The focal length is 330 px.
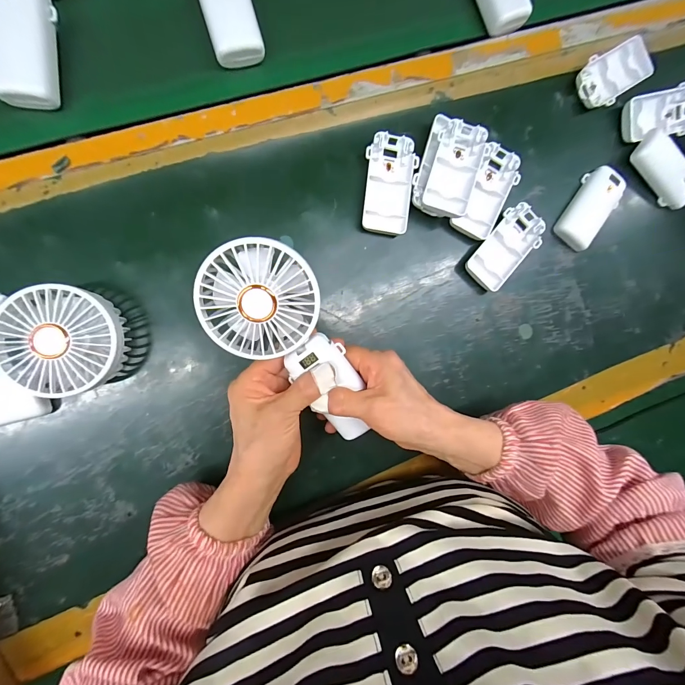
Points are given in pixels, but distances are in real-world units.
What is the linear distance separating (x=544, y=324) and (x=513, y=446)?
0.18 m

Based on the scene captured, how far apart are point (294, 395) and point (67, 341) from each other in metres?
0.18

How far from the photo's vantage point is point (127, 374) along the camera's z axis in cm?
30.0

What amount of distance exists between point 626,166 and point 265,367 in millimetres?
473

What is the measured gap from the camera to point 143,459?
0.30 meters

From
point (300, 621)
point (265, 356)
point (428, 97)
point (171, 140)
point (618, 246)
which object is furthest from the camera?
point (618, 246)

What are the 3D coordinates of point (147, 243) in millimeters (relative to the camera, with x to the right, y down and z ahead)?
(-179, -91, 299)

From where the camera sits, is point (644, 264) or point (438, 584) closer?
point (438, 584)

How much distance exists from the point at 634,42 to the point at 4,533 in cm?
81.1

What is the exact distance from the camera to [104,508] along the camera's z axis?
29.8cm

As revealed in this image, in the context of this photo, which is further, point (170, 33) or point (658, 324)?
point (658, 324)

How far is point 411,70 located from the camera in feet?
1.09

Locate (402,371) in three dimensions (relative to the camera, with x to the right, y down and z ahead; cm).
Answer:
(4.7, 2.2, 25.3)

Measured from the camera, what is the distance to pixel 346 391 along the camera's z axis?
0.25 meters

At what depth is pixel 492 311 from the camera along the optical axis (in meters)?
0.36

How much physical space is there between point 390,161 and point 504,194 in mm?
127

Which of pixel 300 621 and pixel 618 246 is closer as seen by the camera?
pixel 300 621

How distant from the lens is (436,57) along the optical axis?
0.34 m

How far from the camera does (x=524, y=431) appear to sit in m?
0.25

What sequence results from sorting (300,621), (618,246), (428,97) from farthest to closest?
(618,246)
(428,97)
(300,621)

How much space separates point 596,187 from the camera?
0.37 m

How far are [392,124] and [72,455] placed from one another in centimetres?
44.1

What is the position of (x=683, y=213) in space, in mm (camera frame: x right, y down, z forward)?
(417, -158, 397)
